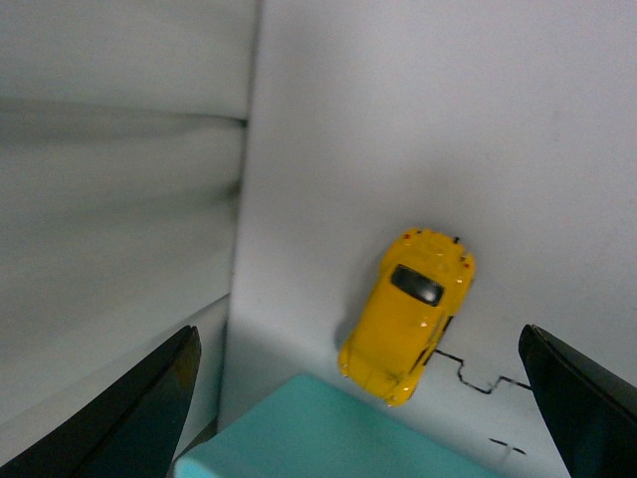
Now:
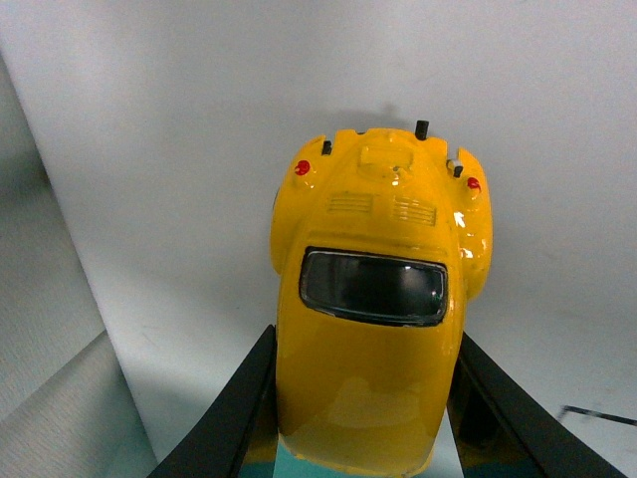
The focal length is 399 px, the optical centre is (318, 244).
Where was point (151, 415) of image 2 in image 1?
[233, 362]
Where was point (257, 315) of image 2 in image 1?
[336, 295]
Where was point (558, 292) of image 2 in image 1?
[500, 304]
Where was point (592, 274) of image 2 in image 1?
[516, 296]
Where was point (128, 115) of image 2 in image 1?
[301, 175]
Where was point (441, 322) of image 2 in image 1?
moved
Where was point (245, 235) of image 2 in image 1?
[344, 247]
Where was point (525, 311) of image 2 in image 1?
[483, 312]
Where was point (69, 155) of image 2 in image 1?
[258, 187]
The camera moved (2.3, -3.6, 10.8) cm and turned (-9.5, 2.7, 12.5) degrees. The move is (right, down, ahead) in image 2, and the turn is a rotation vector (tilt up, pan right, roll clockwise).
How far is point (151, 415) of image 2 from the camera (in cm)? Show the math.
Same point in image 1: (233, 362)
Lens distortion: small
With the camera's turn undone = (233, 362) rotated by (9.5, -2.7, -12.5) degrees = (237, 311)
Disparity in y = 311 - 415 = -104 px
Pixels from centre = 311 - 244 = 67 px
Depth = (focal length · move down - pixels from centre · move ahead) / disparity = (399 · (-3.6) - 67 · 10.8) / (-104) = (-1436.4 - 723.6) / (-104) = -2160 / (-104) = 20.8 cm
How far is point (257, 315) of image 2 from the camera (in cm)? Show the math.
Same point in image 1: (336, 295)
Lens distortion: small
With the camera's turn undone = (336, 295) rotated by (9.5, -2.7, -12.5) degrees = (321, 226)
Disparity in y = 226 - 315 = -89 px
Pixels from centre = 226 - 244 = -18 px
Depth = (focal length · move down - pixels from centre · move ahead) / disparity = (399 · (-3.6) - (-18) · 10.8) / (-89) = (-1436.4 - (-194.4)) / (-89) = -1242 / (-89) = 14.0 cm
